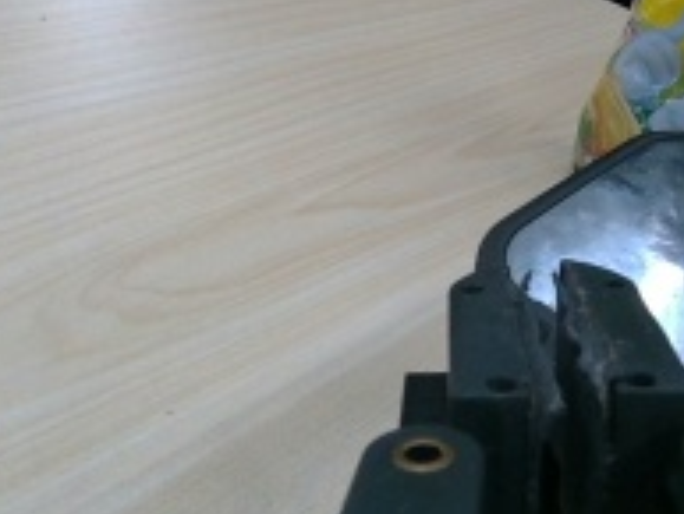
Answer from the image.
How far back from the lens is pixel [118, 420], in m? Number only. 0.211
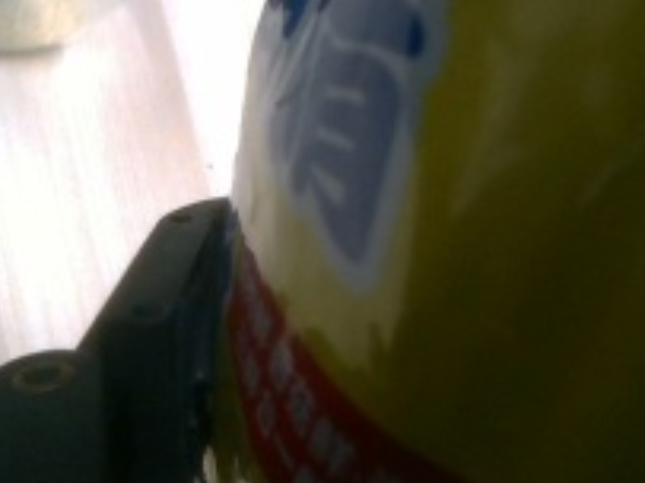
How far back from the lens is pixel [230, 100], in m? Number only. 0.284
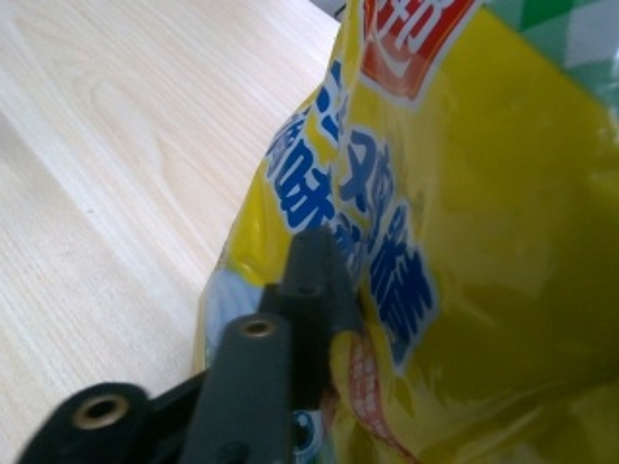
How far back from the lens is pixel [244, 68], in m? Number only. 0.387
